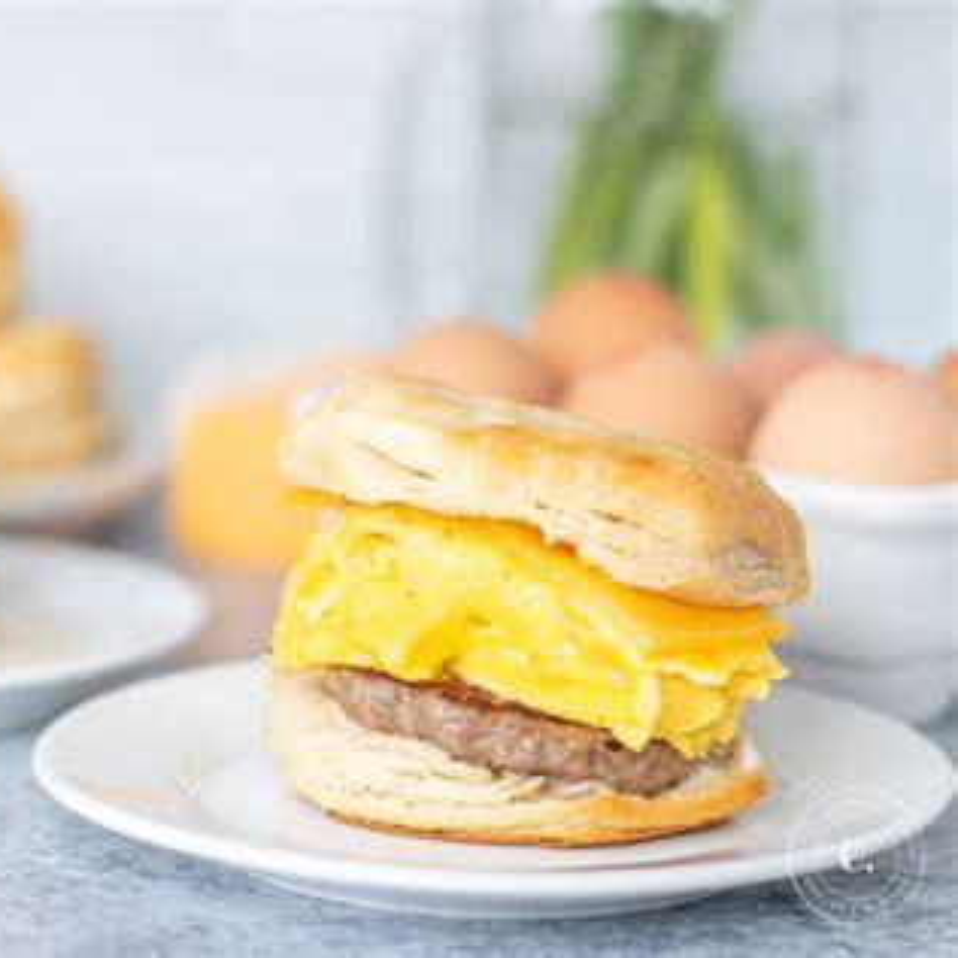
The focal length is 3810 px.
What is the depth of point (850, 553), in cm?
71.6
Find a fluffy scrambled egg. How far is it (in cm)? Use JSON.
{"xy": [519, 629], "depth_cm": 61.1}
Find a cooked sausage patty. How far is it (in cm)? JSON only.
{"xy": [501, 732], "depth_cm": 61.1}
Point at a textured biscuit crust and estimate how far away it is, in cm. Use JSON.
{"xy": [559, 486], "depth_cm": 60.0}
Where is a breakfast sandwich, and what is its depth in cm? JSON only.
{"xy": [522, 619], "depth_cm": 61.0}
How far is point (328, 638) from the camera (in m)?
0.63
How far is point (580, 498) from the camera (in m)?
0.60
